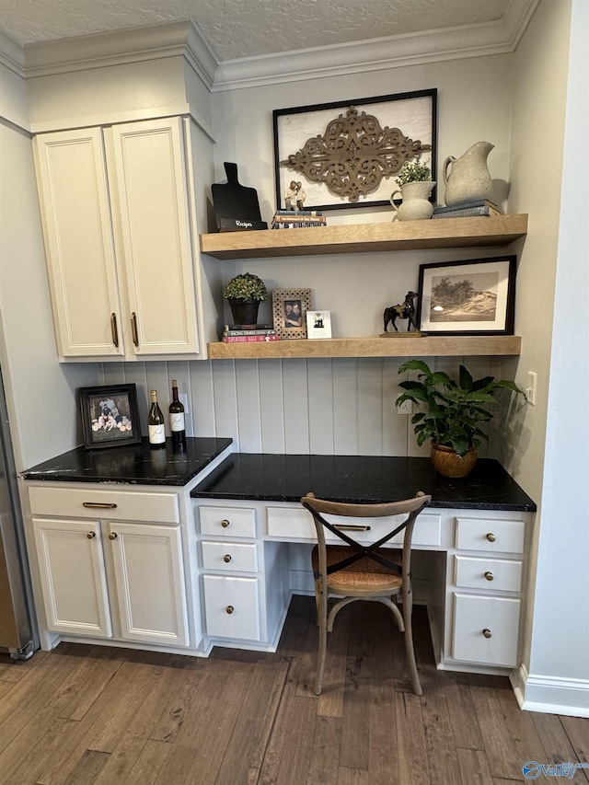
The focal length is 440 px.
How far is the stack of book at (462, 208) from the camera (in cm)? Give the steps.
Edge pixels: (433, 211), (499, 208)
Physical span ≈ 27.7 cm
Apparent span = √((499 − 433)² + (211 − 208)²) = 66 px
Depth = focal length × physical span / apparent span = 440 × 27.7 / 66 = 184.7 cm
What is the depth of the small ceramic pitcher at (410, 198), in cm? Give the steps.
Edge pixels: (391, 203), (432, 204)
Physical span ≈ 17.6 cm
Apparent span = √((432 − 391)² + (204 − 203)²) = 41 px
Depth = focal length × physical span / apparent span = 440 × 17.6 / 41 = 188.9 cm
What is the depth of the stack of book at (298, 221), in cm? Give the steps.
Edge pixels: (271, 221), (325, 219)
Physical span ≈ 24.7 cm
Apparent span = √((325 − 271)² + (221 − 219)²) = 54 px
Depth = focal length × physical span / apparent span = 440 × 24.7 / 54 = 201.3 cm
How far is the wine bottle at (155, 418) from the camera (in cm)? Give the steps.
Edge pixels: (153, 389), (157, 448)
Physical span ≈ 30.9 cm
Apparent span = √((157 − 153)² + (448 − 389)²) = 59 px
Depth = focal length × physical span / apparent span = 440 × 30.9 / 59 = 230.4 cm
